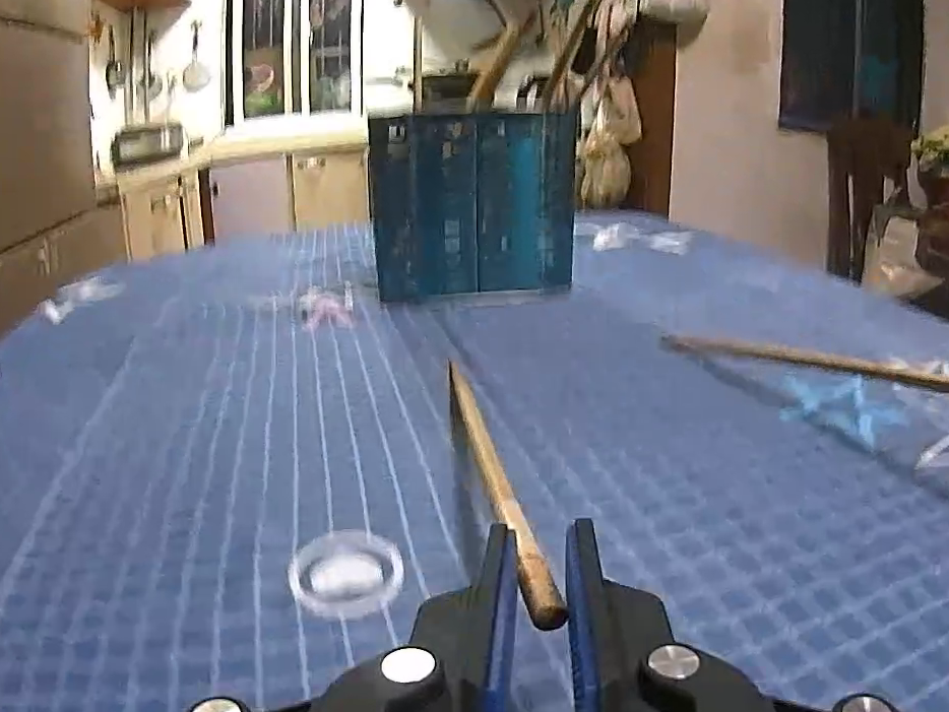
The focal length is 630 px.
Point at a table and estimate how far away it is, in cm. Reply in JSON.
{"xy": [152, 434], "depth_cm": 25.7}
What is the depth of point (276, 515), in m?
0.21
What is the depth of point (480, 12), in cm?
216.2
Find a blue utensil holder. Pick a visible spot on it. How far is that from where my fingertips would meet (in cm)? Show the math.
Where the fingertips would meet: at (539, 558), depth ≈ 13.1 cm
Blue utensil holder: at (476, 208), depth ≈ 41.5 cm
Ahead = object depth - fingertip depth = 41.5 - 13.1 = 28.4 cm
Right of the fingertips ≈ -4.4 cm
Down from the fingertips ≈ -16.4 cm
Straight-line distance = √(ahead² + right² + down²) = √(28.4² + (-4.4)² + (-16.4)²) = 33.1 cm
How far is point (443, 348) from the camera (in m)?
0.35
